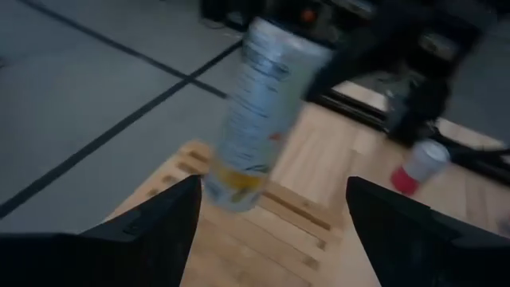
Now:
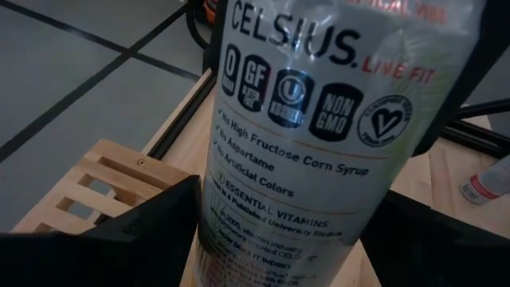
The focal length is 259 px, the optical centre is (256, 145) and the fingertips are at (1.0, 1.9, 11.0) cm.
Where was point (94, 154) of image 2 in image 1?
[186, 148]
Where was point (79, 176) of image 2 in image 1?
[177, 162]
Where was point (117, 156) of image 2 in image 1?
[201, 151]
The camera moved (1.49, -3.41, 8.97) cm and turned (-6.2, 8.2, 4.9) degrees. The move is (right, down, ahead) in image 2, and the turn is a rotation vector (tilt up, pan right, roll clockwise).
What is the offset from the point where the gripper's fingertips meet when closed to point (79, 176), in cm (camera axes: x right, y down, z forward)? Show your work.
Match in image 1: (177, 162)
Lens distortion: small
With the camera's turn undone = (177, 162) rotated by (6.2, -8.2, -4.9) degrees = (135, 143)
Disparity in x = 135 - 79 = 56 px
Pixels from centre = 135 - 256 = -121 px
Depth = (focal length * move right - pixels from centre * move ahead) / disparity = (259 * 1.49 - (-121) * 8.97) / 56 = (385.91 - (-1085.37)) / 56 = 1471.28 / 56 = 26.3 cm
Right of the camera ~ -18.2 cm
Down from the camera ~ 3.2 cm
Offset = (right, down, depth) - fingertips = (-18.2, 3.2, 26.3) - (1.0, 1.9, 11.0) = (-19.2, 1.3, 15.3) cm
If I closed now, would that point be between the fingertips? no
